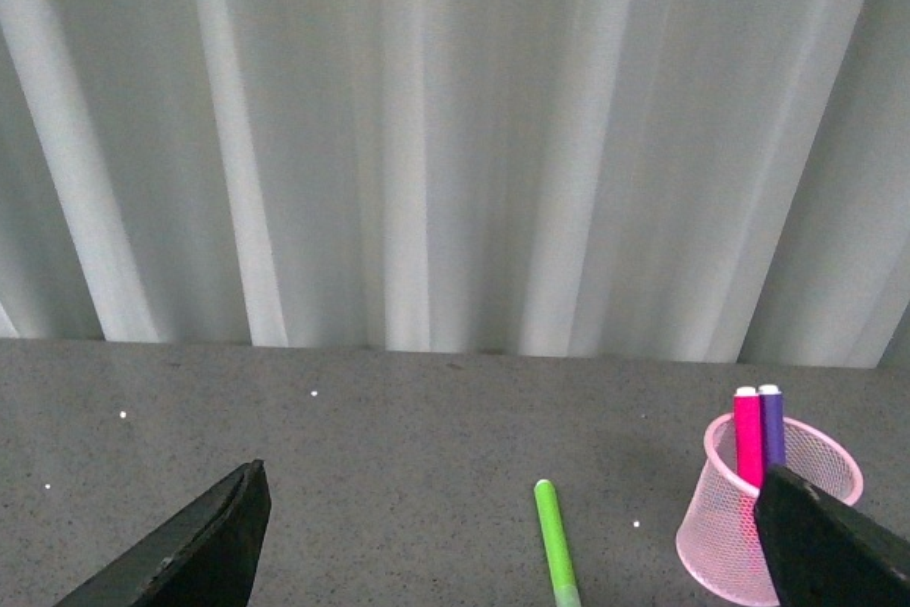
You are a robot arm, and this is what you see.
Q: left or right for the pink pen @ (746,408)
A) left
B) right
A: B
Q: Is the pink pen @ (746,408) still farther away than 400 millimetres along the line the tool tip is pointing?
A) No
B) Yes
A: A
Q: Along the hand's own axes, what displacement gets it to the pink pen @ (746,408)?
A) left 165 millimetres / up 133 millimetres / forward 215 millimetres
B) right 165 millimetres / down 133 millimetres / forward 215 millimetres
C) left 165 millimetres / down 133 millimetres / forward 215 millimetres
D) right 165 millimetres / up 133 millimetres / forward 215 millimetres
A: B
